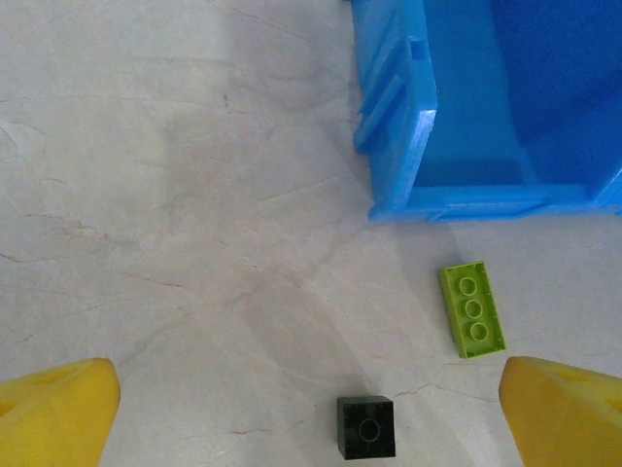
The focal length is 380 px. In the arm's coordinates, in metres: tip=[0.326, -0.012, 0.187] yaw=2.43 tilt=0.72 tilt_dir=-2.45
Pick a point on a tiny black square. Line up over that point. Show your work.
Tiny black square: pixel (366, 427)
Spot straight below the gripper: (269, 350)
Gap right in the image: about 0.059 m
Gap up in the image: about -0.045 m
Image right, in the arm's axes = (cos(yaw), sin(yaw)) = (cos(2.43), sin(2.43)) = (-0.757, 0.653)
Image up, in the arm's axes = (-sin(yaw), cos(yaw)) = (-0.653, -0.757)
Move = gap right * image right + gap up * image up = 0.059 * (-0.757, 0.653) + (-0.045) * (-0.653, -0.757) = (-0.015, 0.073) m
New position = tip + move = (0.326, -0.012) + (-0.015, 0.073) = (0.311, 0.061) m
Distance to move = sqrt((-0.015)^2 + 0.073^2) = 0.075 m
Lined up to begin with (within 0.02 m)? 0.075 >= 0.02, so no
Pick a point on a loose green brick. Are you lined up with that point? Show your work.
Loose green brick: pixel (472, 310)
Spot straight below the gripper: (269, 350)
Gap right in the image: about 0.144 m
Gap up in the image: about 0.025 m
Image right, in the arm's axes = (cos(yaw), sin(yaw)) = (cos(2.43), sin(2.43)) = (-0.757, 0.653)
Image up, in the arm's axes = (-sin(yaw), cos(yaw)) = (-0.653, -0.757)
Move = gap right * image right + gap up * image up = 0.144 * (-0.757, 0.653) + 0.025 * (-0.653, -0.757) = (-0.125, 0.075) m
New position = tip + move = (0.326, -0.012) + (-0.125, 0.075) = (0.201, 0.063) m
Distance to move = sqrt((-0.125)^2 + 0.075^2) = 0.146 m
Lined up (within 0.02 m)? 0.146 >= 0.02, so no
